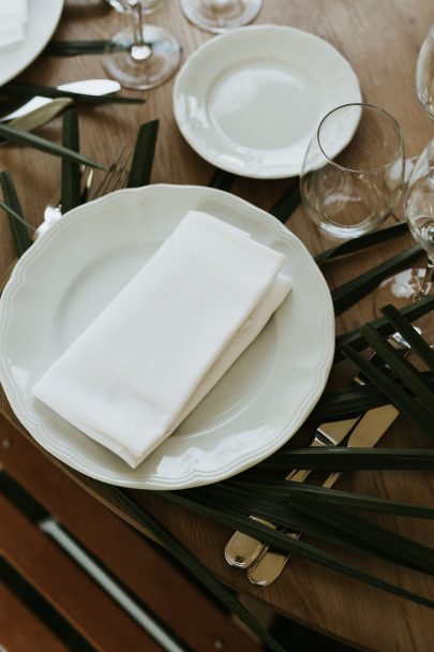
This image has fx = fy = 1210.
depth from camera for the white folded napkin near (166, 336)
about 93.5 centimetres

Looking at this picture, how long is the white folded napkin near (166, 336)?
about 19.6 centimetres

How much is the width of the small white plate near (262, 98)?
about 16.4 centimetres

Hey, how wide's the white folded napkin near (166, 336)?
about 10.1 centimetres

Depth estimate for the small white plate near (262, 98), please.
about 109.5 centimetres

